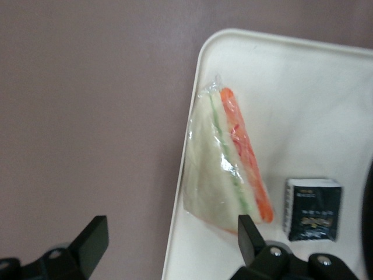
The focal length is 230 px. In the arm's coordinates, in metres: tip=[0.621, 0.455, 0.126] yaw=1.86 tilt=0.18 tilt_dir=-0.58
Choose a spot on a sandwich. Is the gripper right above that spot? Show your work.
Sandwich: pixel (224, 157)
Spot straight below the gripper: (193, 163)
Offset right in the image ≈ 0.035 m
Offset up in the image ≈ 0.013 m
Image right, in the arm's axes = (cos(yaw), sin(yaw)) = (cos(1.86), sin(1.86)) = (-0.285, 0.958)
Image up, in the arm's axes = (-sin(yaw), cos(yaw)) = (-0.958, -0.285)
Move = offset right × image right + offset up × image up = 0.035 × (-0.285, 0.958) + 0.013 × (-0.958, -0.285) = (-0.022, 0.030) m
New position = tip + move = (0.621, 0.455) + (-0.022, 0.030) = (0.599, 0.485) m
Length of the move = √((-0.022)² + 0.030²) = 0.037 m
Lined up (within 0.02 m)? 0.037 ≥ 0.02, so no
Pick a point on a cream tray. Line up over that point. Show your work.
Cream tray: pixel (303, 87)
Spot straight below the gripper: (193, 163)
Offset right in the image ≈ 0.118 m
Offset up in the image ≈ 0.083 m
Image right, in the arm's axes = (cos(yaw), sin(yaw)) = (cos(1.86), sin(1.86)) = (-0.285, 0.958)
Image up, in the arm's axes = (-sin(yaw), cos(yaw)) = (-0.958, -0.285)
Move = offset right × image right + offset up × image up = 0.118 × (-0.285, 0.958) + 0.083 × (-0.958, -0.285) = (-0.113, 0.089) m
New position = tip + move = (0.621, 0.455) + (-0.113, 0.089) = (0.508, 0.544) m
Length of the move = √((-0.113)² + 0.089²) = 0.144 m
Lined up before the move (within 0.02 m)? 0.144 ≥ 0.02, so no
